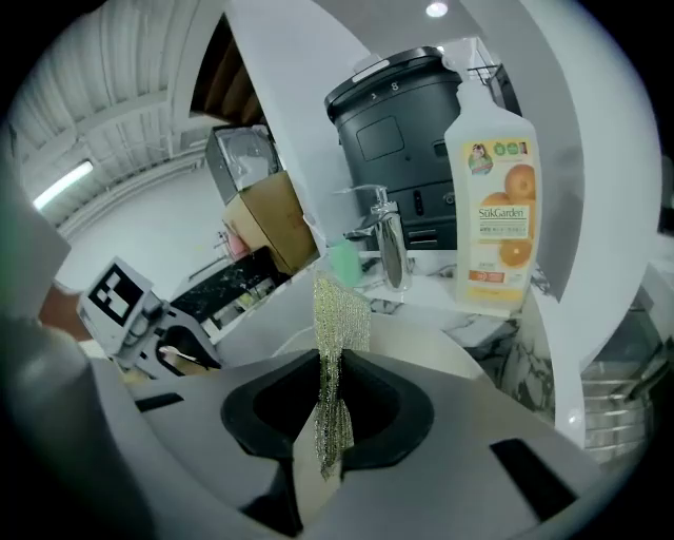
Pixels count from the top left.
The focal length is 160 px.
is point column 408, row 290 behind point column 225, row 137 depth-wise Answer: No
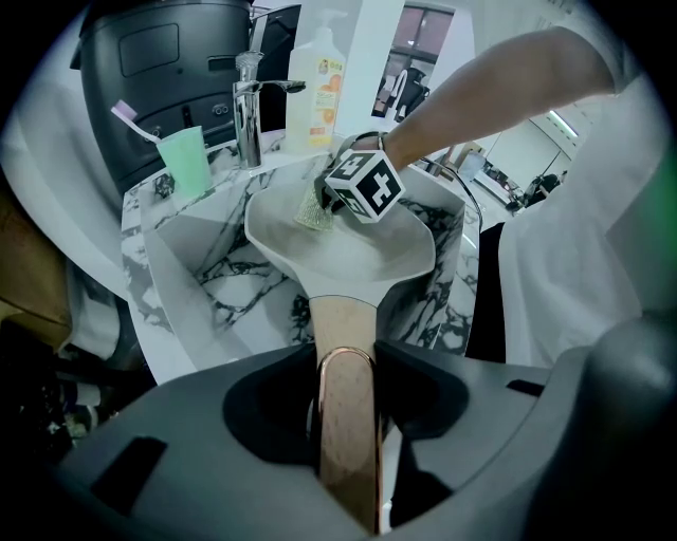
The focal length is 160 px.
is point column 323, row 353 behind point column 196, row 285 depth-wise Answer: No
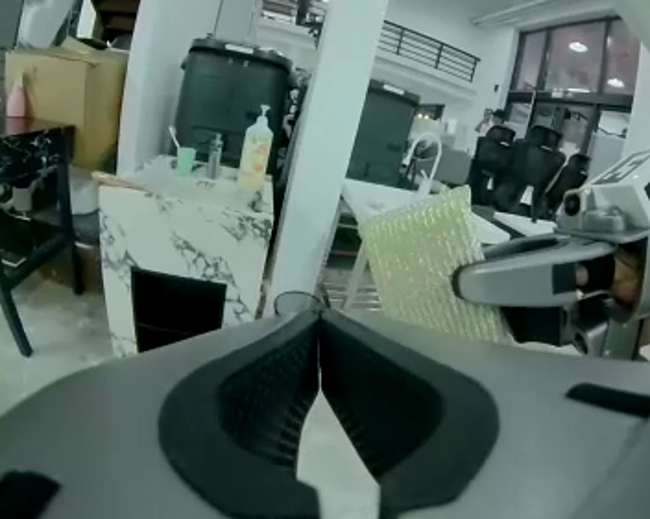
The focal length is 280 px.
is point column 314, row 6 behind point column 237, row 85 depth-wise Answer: Yes
